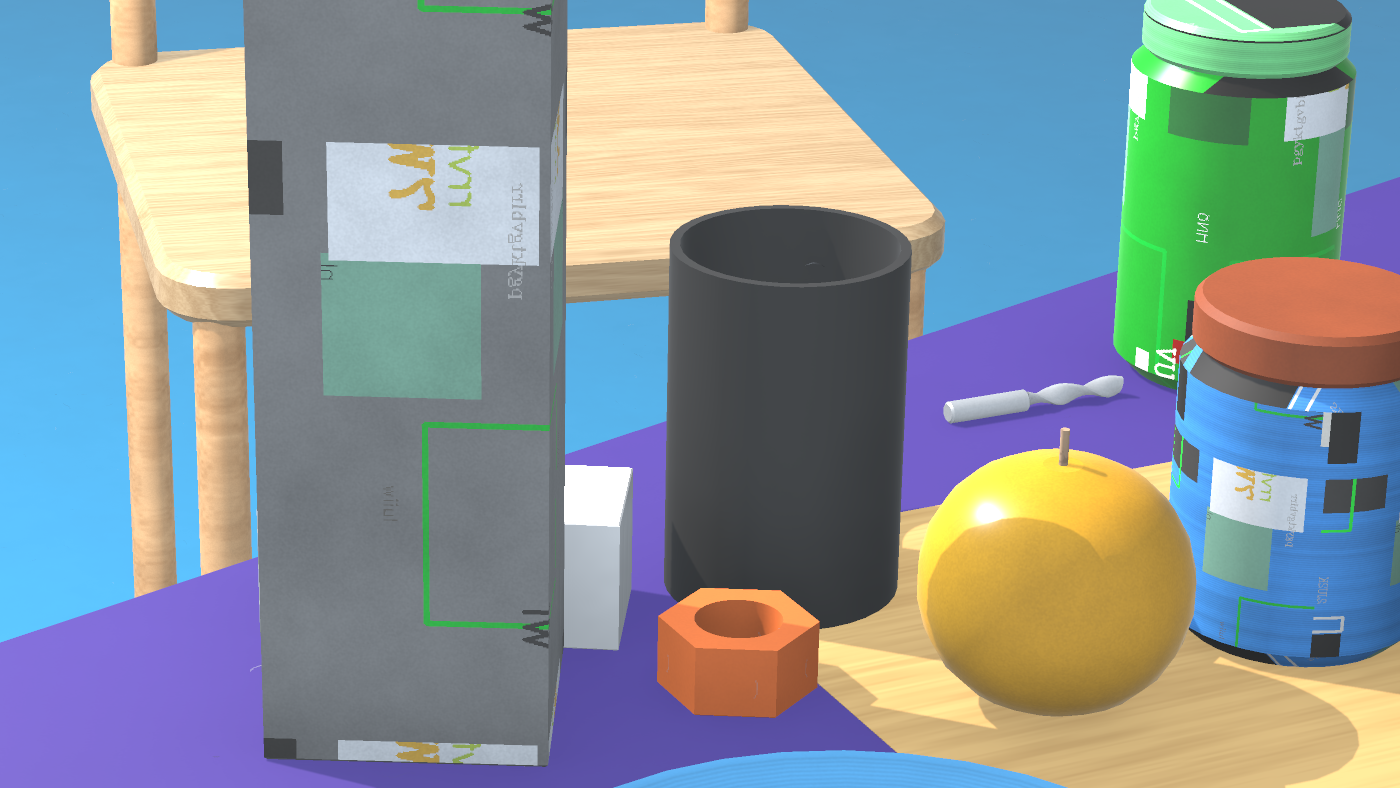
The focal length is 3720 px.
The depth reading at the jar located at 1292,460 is 101.7 cm.
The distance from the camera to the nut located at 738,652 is 100.4 cm.
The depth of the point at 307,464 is 95.1 cm.
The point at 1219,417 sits 102.6 cm from the camera.
